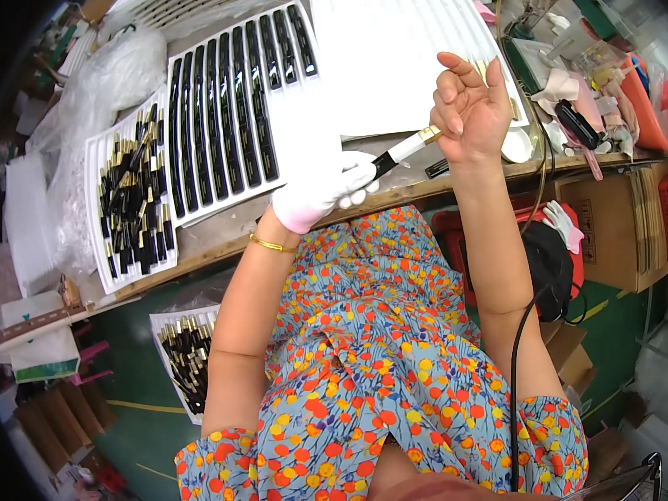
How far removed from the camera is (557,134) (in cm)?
29.3

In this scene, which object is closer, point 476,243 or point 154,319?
point 476,243

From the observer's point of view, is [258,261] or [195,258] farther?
[195,258]

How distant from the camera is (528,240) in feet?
1.58

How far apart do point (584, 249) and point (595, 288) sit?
2.407ft

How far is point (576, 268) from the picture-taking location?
0.47 m

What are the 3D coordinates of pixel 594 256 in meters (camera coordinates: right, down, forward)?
(0.757, 0.005, 0.465)

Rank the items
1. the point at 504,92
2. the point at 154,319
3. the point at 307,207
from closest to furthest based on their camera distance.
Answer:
1. the point at 504,92
2. the point at 307,207
3. the point at 154,319

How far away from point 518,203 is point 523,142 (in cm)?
51.8

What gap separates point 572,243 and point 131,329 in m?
2.48

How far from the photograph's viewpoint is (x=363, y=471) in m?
0.14

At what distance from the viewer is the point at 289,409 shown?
191 millimetres

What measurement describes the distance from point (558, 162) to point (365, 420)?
19.11 inches

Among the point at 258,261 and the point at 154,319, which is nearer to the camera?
the point at 258,261

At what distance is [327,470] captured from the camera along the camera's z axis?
0.494 feet

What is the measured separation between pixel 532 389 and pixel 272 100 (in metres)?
0.52

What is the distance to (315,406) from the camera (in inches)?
7.58

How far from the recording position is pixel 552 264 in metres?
0.46

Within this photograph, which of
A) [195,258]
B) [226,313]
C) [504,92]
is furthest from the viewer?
[195,258]

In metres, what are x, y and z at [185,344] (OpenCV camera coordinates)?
(-0.425, 0.254, 0.607)

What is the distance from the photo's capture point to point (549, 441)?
10.8 cm

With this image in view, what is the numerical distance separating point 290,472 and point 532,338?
28.3 cm

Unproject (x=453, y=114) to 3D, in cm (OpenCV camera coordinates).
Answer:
(10.5, -12.6, 19.4)
